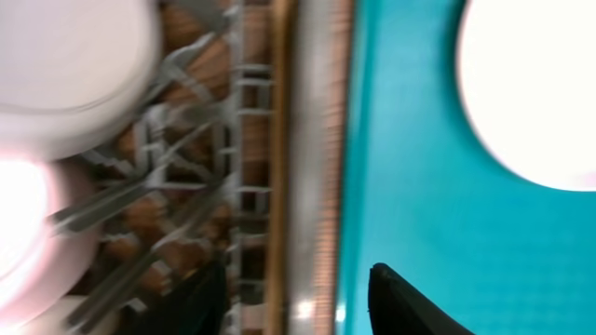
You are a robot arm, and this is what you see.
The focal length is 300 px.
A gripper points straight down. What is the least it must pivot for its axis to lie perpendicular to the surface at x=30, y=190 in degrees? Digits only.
33
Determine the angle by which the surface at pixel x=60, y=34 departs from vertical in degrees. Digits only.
50
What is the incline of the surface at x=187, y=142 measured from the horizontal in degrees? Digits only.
7
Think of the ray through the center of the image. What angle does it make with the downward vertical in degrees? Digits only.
12
